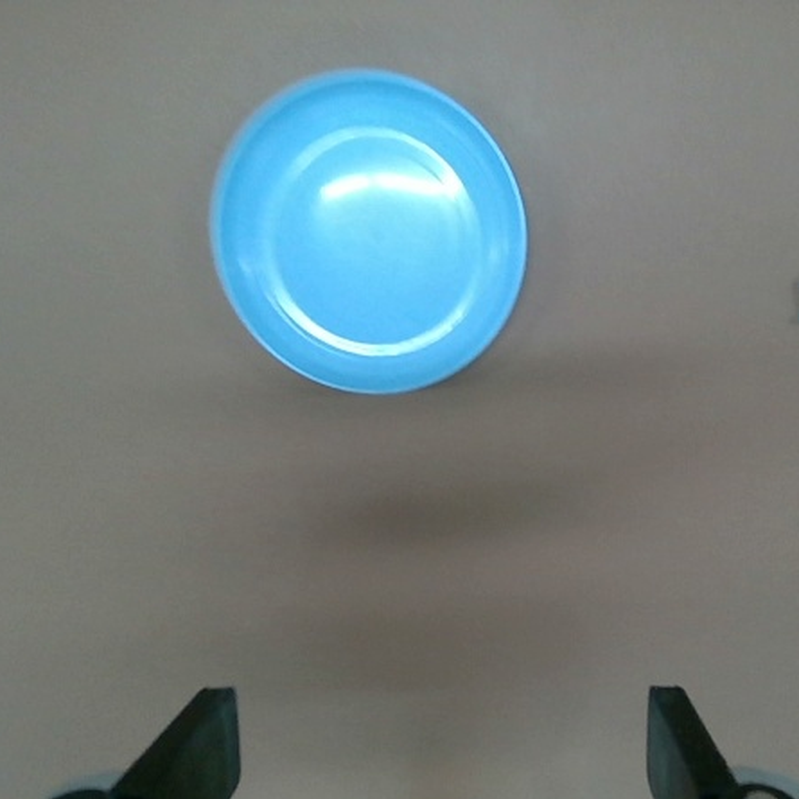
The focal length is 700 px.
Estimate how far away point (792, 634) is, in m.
0.568
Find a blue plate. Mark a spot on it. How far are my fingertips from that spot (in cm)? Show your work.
Where the fingertips would meet: at (444, 701), depth: about 16.4 cm
Blue plate: at (368, 219), depth: about 45.3 cm
Forward = object depth - fingertip depth = 45.3 - 16.4 = 28.9 cm
Right of the fingertips: about -6.8 cm
Down from the fingertips: about -20.5 cm
Straight-line distance = sqrt(forward^2 + right^2 + down^2) = sqrt(28.9^2 + (-6.8)^2 + (-20.5)^2) = 36.1 cm
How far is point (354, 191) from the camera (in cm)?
44.8
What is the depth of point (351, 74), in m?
0.418
